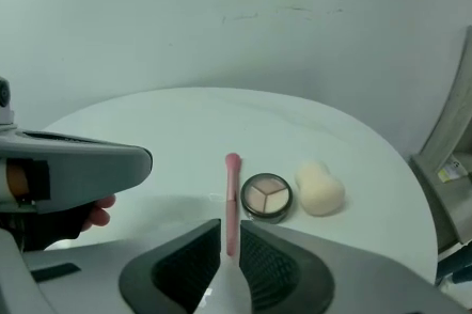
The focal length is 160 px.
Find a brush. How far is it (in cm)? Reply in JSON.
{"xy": [232, 193], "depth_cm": 16.4}
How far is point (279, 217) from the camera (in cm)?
13.2
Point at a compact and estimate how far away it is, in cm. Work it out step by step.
Pixel: (268, 193)
Endpoints: (240, 196), (292, 196)
Size in pixels = 292 - 240 = 52 px
Physical size ≈ 4.8 cm
Depth = focal length * physical size / size in pixels = 160 * 4.8 / 52 = 14.8 cm
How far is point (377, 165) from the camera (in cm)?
17.1
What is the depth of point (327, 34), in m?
0.333
